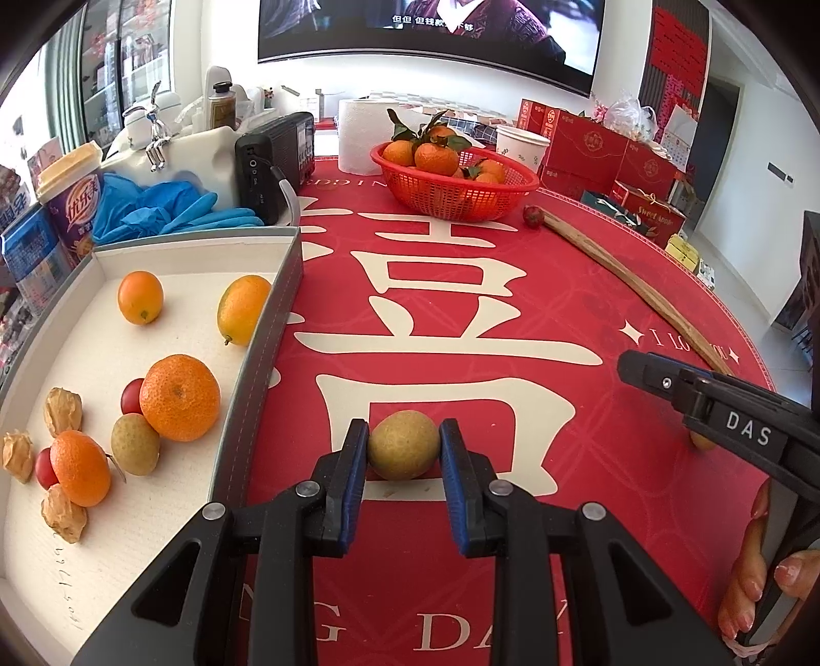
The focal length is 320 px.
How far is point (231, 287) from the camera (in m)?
0.14
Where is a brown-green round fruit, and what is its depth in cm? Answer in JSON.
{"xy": [403, 447], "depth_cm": 10.3}
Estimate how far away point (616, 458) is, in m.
0.13
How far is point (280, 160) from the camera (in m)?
0.22
